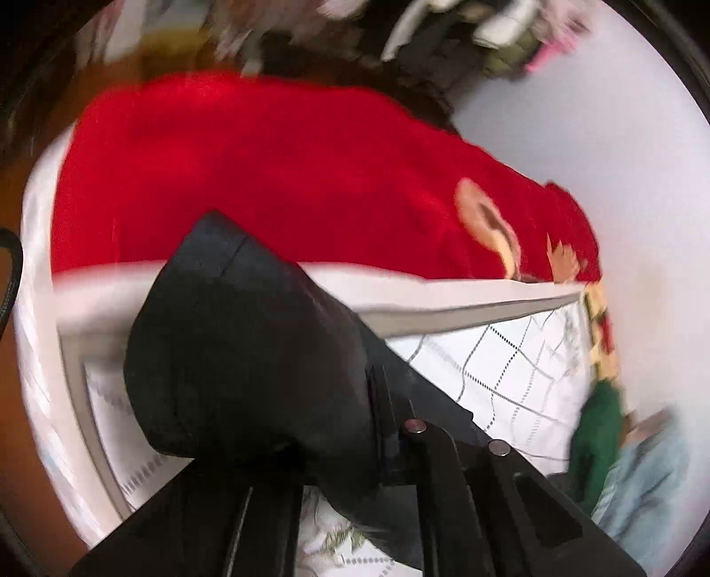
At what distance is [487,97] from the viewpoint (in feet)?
3.894

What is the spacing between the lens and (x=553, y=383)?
1.151ft

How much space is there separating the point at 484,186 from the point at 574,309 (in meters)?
0.390

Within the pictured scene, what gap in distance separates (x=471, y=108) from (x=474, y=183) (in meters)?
1.542

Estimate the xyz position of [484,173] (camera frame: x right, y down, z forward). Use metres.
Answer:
(0.251, -0.246, 0.427)

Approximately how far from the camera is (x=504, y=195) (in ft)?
1.442

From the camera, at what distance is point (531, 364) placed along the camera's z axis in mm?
314

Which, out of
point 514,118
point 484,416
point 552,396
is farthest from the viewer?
point 514,118

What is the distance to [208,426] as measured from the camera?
0.071 metres

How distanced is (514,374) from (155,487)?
37.3 centimetres

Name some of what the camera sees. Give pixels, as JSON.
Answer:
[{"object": "white checked cloth", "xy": [502, 369]}, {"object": "red garment", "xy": [266, 177]}, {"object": "black jacket", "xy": [249, 355]}]

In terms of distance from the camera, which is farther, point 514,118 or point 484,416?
point 514,118

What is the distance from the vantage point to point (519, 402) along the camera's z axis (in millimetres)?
281

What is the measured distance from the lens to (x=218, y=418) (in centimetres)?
7.2

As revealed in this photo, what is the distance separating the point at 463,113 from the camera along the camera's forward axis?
54.44 inches

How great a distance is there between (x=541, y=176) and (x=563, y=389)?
1288mm

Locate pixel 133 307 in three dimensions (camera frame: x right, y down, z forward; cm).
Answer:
(-13.1, 0.2, 12.5)

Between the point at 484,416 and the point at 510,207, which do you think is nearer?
the point at 484,416
